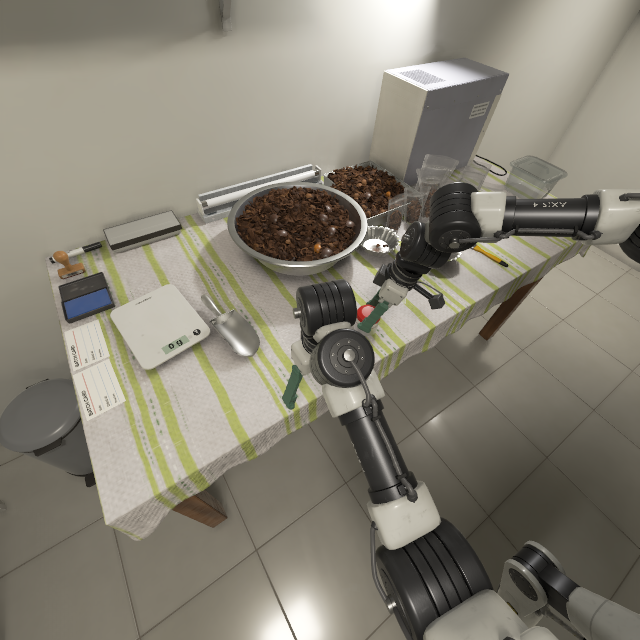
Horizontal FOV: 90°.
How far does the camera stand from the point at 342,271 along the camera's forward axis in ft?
3.15

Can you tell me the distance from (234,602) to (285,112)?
1629mm

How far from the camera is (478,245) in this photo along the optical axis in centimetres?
107.1

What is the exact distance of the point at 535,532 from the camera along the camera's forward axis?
1.23 meters

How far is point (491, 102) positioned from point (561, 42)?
0.85m

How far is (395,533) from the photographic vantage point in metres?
0.36

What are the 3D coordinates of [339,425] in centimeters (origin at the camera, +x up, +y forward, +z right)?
(-47.7, 144.3, 8.8)

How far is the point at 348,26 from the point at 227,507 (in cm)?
169.4

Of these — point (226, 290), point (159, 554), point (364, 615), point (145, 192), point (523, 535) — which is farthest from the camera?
point (523, 535)

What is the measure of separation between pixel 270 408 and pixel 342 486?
797 millimetres

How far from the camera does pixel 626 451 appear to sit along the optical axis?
1.44 m

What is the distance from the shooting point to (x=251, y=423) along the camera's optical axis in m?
0.67

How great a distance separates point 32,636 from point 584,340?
2676 millimetres

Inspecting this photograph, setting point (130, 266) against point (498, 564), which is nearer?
point (130, 266)

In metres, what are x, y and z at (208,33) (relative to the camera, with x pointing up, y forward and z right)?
(0.719, 0.800, -0.280)

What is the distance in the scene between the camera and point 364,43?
1.03m

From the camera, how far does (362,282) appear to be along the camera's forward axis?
0.94 m

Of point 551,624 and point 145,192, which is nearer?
point 145,192

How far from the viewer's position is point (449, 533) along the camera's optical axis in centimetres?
36.6

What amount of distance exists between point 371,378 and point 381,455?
93 mm

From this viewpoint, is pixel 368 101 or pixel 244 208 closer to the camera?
pixel 244 208

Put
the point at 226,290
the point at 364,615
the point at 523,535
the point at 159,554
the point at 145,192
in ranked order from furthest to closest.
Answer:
the point at 523,535 > the point at 159,554 > the point at 364,615 > the point at 145,192 > the point at 226,290

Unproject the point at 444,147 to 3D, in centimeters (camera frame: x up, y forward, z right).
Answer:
(66.4, 122.8, 47.9)
